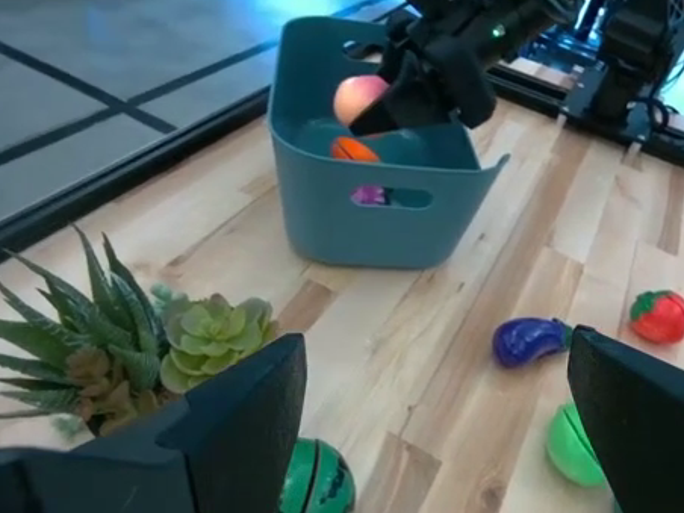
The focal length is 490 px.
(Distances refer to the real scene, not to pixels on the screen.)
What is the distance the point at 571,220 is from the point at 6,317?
1.700ft

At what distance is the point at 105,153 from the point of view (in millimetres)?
1962

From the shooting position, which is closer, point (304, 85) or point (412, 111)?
point (412, 111)

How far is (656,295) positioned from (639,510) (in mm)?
383

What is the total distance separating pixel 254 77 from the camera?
2.56 m

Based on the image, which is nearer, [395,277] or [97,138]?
[395,277]

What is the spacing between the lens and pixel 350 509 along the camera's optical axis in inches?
9.93

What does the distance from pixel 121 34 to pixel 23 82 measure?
675 mm

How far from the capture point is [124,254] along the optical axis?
16.56 inches

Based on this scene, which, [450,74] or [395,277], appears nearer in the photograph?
[450,74]

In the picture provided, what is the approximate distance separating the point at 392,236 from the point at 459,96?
120mm

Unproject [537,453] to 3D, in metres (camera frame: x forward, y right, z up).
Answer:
(0.321, 0.134, -0.135)

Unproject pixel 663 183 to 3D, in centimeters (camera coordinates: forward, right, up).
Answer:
(59.8, 41.7, 9.5)

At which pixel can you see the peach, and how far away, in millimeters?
[359, 100], 398 millimeters

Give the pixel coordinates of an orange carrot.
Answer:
[353, 149]

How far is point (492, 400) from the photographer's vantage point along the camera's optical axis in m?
0.35

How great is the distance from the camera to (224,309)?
0.948ft

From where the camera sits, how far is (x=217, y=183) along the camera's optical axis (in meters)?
0.50

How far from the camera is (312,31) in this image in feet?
1.72
